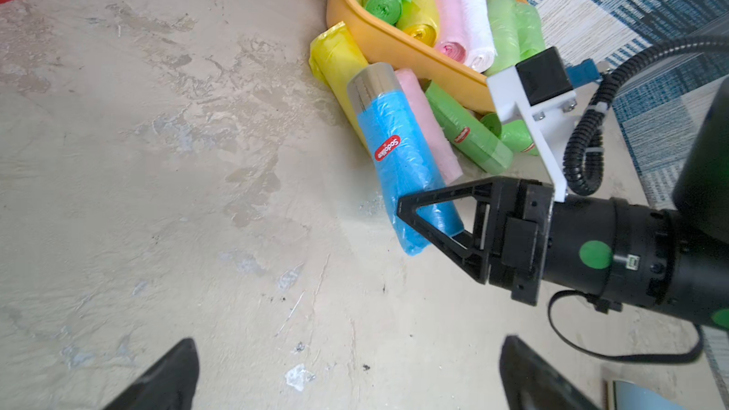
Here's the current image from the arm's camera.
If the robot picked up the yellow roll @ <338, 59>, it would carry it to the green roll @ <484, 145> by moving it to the right in the frame.
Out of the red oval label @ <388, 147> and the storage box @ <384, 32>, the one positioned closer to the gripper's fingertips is the red oval label.
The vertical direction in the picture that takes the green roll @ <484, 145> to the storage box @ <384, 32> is up.
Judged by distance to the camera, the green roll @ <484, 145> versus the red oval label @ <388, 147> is farther.
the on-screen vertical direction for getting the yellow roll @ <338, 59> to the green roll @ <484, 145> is down
